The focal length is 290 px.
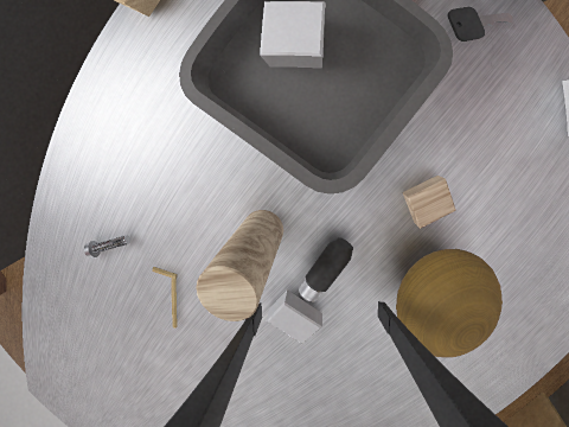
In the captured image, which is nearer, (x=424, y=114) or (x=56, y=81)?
(x=424, y=114)

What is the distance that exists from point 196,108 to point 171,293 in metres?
0.153

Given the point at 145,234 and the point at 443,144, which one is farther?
the point at 145,234

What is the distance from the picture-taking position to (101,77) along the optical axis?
0.182m

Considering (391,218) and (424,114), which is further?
(391,218)

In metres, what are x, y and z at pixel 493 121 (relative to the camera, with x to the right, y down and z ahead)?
(0.146, -0.066, 0.156)

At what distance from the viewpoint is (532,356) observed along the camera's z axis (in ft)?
0.683

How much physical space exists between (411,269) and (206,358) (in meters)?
0.207

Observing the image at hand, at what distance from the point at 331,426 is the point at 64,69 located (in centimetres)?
80.3

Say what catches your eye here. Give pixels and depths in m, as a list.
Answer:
- block (295,317): 0.196 m
- plug (326,269): 0.183 m
- ball (449,301): 0.131 m
- hex key (173,288): 0.222 m
- cube (293,33): 0.129 m
- cylinder (241,268): 0.117 m

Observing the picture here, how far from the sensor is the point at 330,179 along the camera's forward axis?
156mm

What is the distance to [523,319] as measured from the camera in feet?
0.644

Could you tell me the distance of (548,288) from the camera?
18.4 centimetres

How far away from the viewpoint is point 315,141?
176 mm

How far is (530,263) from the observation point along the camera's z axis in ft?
0.591

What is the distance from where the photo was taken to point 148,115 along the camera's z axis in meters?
0.187

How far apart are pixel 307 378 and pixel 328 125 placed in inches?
8.81

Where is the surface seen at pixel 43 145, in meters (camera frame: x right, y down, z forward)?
(-0.623, -0.171, 0.537)
